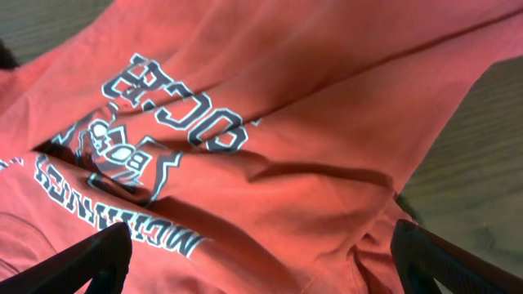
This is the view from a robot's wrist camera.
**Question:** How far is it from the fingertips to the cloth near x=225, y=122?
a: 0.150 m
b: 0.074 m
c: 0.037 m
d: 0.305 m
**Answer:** a

